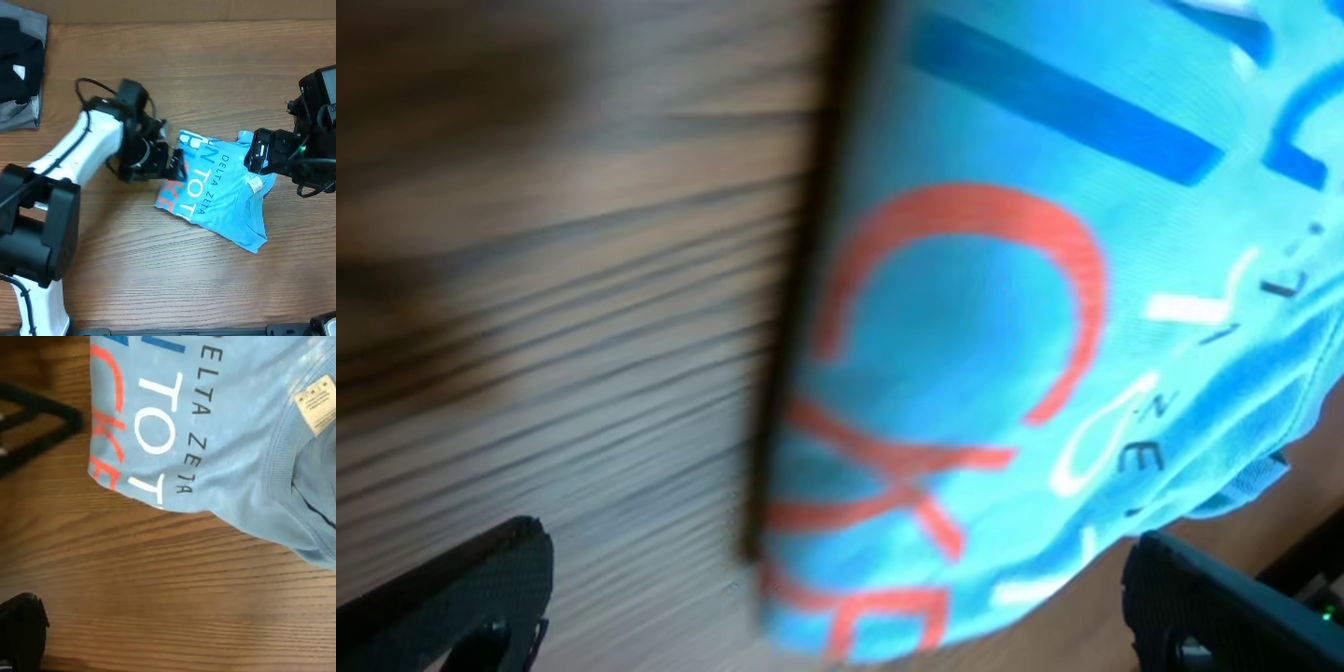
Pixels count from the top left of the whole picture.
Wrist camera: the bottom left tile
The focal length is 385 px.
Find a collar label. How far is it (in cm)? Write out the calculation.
Location: (322, 405)
Edges: (309, 386), (333, 422)
Span in pixels = √((333 − 309)² + (422 − 386)²) = 43 px
Real span ≈ 3.0 cm
Distance from the camera = focal length × real span / span in pixels = 385 × 3.0 / 43 = 26.9 cm
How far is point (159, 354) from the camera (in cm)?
28.6
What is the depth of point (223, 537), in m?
0.349
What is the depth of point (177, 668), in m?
0.408
